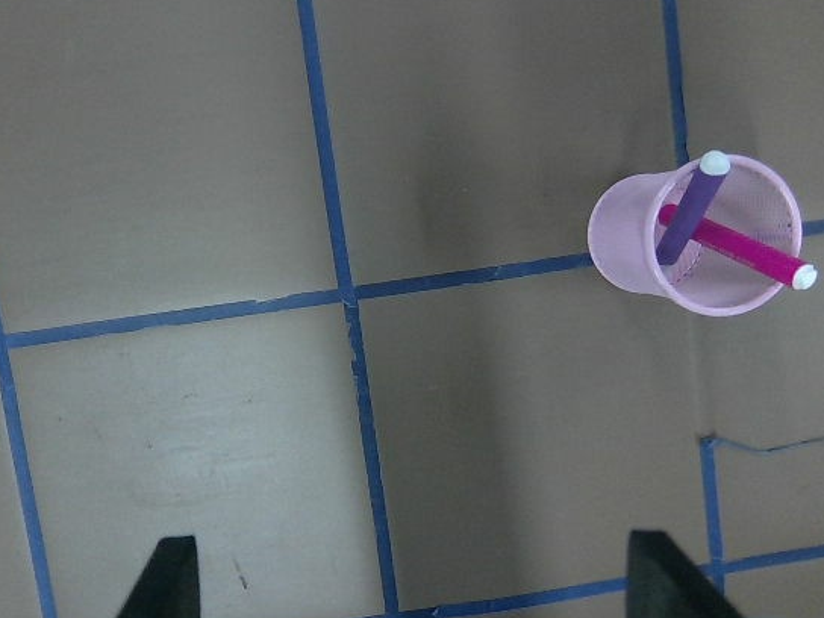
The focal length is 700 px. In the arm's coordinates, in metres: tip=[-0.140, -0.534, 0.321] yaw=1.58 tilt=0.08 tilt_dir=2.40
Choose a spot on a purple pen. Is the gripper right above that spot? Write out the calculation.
Purple pen: pixel (708, 177)
Where the gripper would land: (349, 353)
Error right in the image ≈ 0.187 m
Error up in the image ≈ 0.103 m
Image right, in the arm's axes = (cos(yaw), sin(yaw)) = (cos(1.58), sin(1.58)) = (-0.009, 1.000)
Image up, in the arm's axes = (-sin(yaw), cos(yaw)) = (-1.000, -0.009)
Move = error right * image right + error up * image up = 0.187 * (-0.009, 1.000) + 0.103 * (-1.000, -0.009) = (-0.105, 0.186) m
New position = tip + move = (-0.140, -0.534) + (-0.105, 0.186) = (-0.245, -0.348) m
Distance to move = sqrt((-0.105)^2 + 0.186^2) = 0.214 m
Lined up (within 0.02 m)? 0.214 >= 0.02, so no
